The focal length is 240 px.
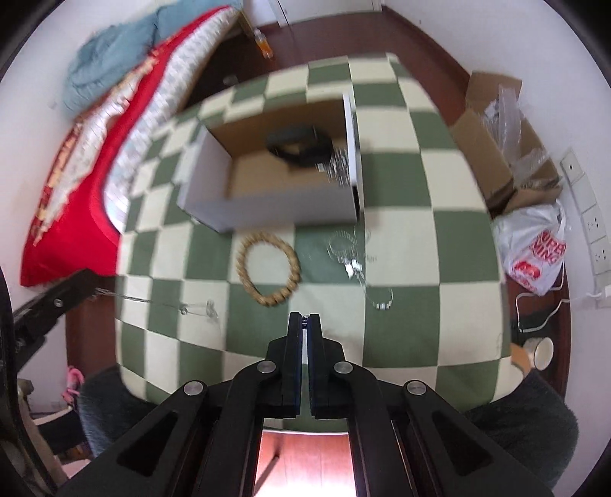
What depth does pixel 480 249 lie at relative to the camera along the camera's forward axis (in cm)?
19.3

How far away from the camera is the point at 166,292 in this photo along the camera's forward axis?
0.930ft

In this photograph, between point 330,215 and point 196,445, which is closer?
point 196,445

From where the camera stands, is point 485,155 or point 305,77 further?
point 485,155

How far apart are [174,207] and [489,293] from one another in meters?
0.425

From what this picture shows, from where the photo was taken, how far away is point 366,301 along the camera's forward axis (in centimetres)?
21.5

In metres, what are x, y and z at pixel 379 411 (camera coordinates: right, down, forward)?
(0.022, 0.043, 0.055)

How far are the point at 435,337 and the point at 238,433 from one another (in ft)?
0.655

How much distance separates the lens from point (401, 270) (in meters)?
0.212

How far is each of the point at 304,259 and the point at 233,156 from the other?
7.37 inches

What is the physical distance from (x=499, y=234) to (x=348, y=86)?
54.7cm

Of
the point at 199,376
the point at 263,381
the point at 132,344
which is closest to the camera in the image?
the point at 263,381

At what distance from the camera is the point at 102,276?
0.982 metres

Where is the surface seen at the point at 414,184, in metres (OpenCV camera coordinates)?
(0.121, -0.082, 0.229)

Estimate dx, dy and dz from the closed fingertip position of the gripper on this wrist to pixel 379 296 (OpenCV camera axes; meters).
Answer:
(0.070, -0.001, 0.083)

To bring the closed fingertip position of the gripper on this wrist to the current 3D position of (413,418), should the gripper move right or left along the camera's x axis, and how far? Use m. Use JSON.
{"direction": "right", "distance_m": 0.031}

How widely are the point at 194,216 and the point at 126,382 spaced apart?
1.030 ft

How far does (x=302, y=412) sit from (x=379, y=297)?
139mm

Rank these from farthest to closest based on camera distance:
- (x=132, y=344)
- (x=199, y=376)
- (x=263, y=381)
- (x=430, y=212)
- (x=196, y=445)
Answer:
(x=132, y=344), (x=199, y=376), (x=430, y=212), (x=263, y=381), (x=196, y=445)

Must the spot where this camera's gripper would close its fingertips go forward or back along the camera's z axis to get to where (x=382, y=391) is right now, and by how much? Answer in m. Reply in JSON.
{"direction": "back", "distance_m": 0.061}

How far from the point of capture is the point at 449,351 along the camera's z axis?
0.180 meters

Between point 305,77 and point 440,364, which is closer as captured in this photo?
point 440,364

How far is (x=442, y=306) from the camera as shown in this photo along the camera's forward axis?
0.632 ft

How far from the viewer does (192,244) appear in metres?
0.288

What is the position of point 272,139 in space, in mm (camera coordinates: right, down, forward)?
(-33, -127, 226)

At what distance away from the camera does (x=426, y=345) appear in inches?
7.41

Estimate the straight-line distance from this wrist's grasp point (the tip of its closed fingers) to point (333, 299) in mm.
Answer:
98
